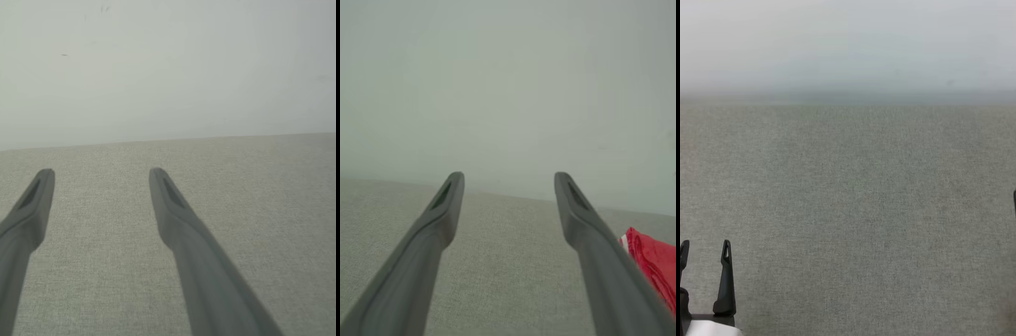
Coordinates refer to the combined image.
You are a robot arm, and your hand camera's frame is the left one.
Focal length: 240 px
[request] What distance separates the point at <109, 207> from the camera?
A: 15 cm
B: 30 cm
[reply] B
[request] Work out how far the point at <67, 26> is from the camera's viewpoint.
A: 106 cm
B: 24 cm
C: 51 cm
[reply] C
[request] Can you estimate how far the point at <315, 220> is from the point at <231, 43>?
A: 23 cm
B: 33 cm
C: 47 cm
[reply] C
[request] Find the depth of the point at <218, 157>.
A: 42 cm
B: 21 cm
[reply] A
